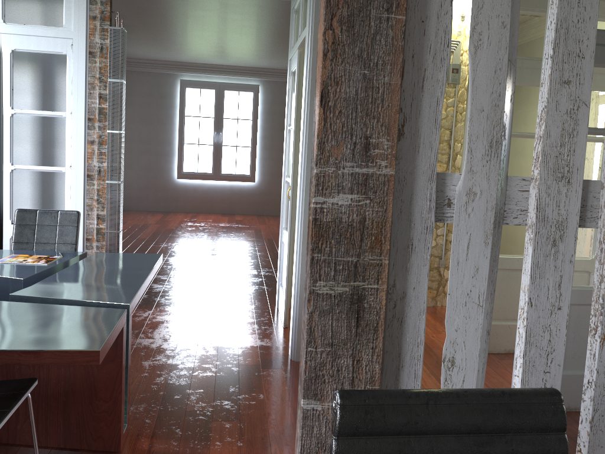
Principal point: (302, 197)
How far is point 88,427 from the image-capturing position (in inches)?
94.2

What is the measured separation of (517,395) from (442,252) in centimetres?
415

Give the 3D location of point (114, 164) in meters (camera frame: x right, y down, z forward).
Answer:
(-1.50, -0.27, 4.17)

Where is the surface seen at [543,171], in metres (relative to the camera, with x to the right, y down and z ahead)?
(0.57, -0.06, 1.24)

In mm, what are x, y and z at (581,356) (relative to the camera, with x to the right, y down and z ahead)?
(1615, 919, 3026)

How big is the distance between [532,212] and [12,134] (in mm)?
4006

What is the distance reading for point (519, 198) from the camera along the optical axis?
126 cm

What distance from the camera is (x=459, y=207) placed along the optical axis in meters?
1.22

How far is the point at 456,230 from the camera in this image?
123 centimetres

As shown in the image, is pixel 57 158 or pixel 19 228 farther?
pixel 57 158

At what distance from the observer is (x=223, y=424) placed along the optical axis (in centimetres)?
269

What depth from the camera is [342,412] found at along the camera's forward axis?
876 mm

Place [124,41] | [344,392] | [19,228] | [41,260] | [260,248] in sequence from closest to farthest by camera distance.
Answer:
[344,392] → [41,260] → [19,228] → [124,41] → [260,248]

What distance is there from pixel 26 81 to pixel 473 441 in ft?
14.9

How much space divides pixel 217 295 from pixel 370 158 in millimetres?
4095

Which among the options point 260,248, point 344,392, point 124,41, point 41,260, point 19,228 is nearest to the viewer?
point 344,392

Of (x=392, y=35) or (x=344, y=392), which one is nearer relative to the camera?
(x=344, y=392)

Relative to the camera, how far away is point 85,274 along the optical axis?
2956 mm

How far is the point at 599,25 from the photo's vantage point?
15.7ft

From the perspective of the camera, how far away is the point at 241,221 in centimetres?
991

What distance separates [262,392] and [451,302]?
211cm

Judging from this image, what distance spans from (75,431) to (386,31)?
2272 mm

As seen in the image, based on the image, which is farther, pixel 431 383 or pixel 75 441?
pixel 431 383
